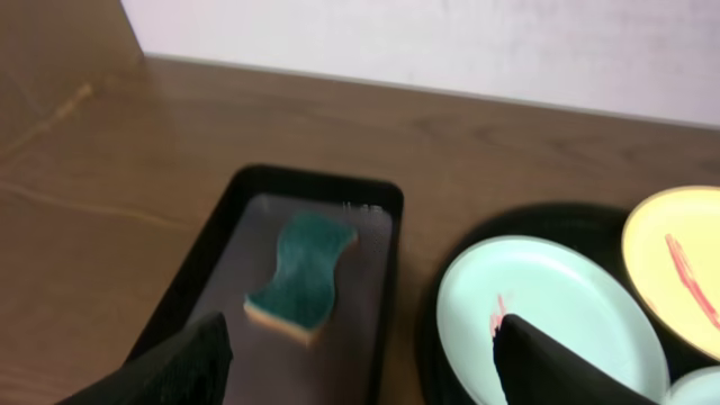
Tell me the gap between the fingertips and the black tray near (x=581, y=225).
39.2 centimeters
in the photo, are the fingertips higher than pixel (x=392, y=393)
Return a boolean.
true
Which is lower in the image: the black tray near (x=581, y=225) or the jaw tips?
the jaw tips
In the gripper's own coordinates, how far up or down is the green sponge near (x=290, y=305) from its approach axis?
down by 14.0 centimeters
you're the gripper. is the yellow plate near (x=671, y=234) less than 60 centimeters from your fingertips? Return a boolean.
true
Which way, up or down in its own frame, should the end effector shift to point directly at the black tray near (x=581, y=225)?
down
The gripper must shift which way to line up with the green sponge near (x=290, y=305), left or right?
left
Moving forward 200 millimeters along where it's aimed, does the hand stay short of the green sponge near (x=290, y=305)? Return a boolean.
false
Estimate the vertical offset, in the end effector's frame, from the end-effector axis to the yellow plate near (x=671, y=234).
down by 12.0 centimeters
